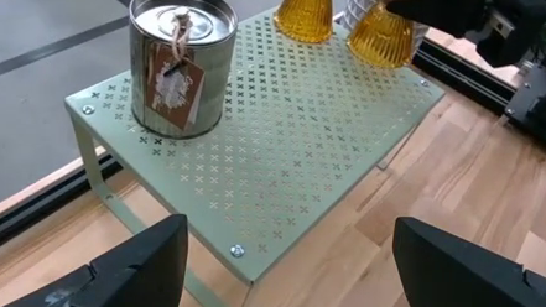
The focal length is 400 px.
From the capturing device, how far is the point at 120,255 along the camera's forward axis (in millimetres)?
78

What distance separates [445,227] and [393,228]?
0.236 ft

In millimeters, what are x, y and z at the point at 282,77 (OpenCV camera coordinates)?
(10, -76, 409)

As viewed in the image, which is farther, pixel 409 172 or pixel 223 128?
pixel 409 172

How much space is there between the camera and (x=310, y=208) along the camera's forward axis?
0.31 m

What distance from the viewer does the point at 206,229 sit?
275 millimetres

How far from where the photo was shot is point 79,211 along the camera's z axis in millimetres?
409

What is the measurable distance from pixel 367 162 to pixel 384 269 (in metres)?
0.16

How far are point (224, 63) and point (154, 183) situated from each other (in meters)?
0.10

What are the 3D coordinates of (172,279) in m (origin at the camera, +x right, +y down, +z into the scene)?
(-0.023, 0.029, 0.091)

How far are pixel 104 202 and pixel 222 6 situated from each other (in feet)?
0.81

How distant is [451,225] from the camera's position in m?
0.51

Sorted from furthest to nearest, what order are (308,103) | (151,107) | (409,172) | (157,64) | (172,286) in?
1. (409,172)
2. (308,103)
3. (151,107)
4. (157,64)
5. (172,286)

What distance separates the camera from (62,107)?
160.5 centimetres

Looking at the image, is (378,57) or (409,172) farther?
(409,172)

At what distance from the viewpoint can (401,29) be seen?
39.5cm

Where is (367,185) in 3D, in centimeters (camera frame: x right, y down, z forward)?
(12.2, 4.1, 52.5)

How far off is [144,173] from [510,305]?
0.871 ft

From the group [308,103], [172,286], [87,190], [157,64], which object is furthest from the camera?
[87,190]

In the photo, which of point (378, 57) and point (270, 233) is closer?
point (270, 233)

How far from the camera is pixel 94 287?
65 mm

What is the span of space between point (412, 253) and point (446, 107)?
0.65 m

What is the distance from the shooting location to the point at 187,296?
0.38 m
